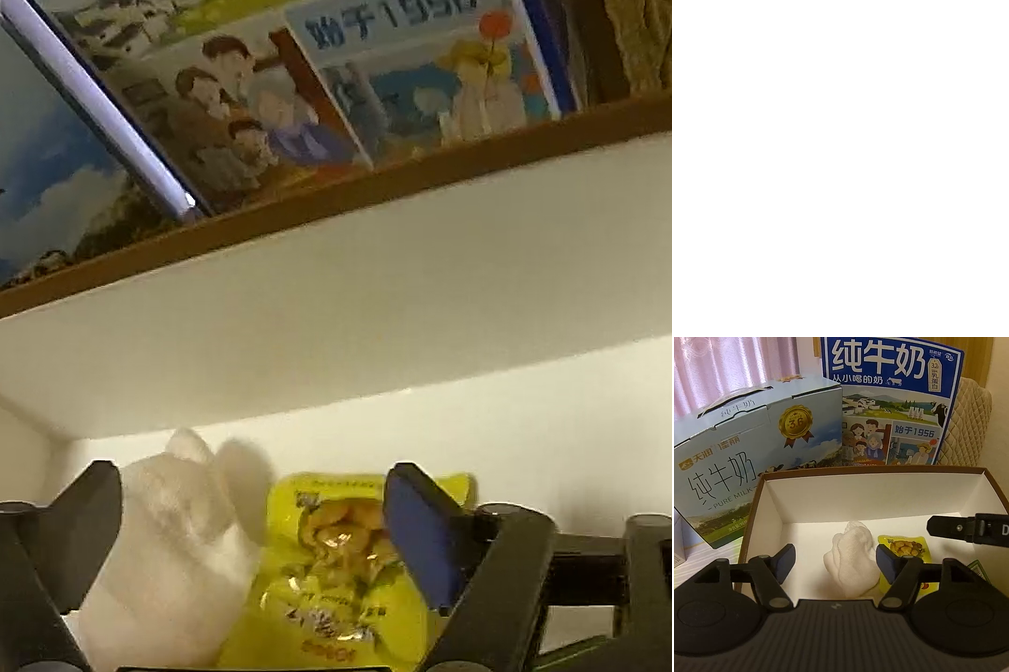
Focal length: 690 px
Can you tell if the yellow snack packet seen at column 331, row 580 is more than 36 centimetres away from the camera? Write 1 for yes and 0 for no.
0
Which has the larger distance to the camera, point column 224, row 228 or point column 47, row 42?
Measured from the camera, the farther of point column 224, row 228 and point column 47, row 42 is point column 47, row 42.
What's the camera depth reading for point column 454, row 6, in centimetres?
Point column 454, row 6 is at a depth of 26.3 centimetres.
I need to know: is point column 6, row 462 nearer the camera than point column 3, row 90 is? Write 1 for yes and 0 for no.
0
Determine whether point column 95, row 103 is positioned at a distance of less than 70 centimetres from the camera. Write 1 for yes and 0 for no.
1
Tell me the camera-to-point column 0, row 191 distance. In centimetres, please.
The distance from the camera to point column 0, row 191 is 28.9 centimetres.
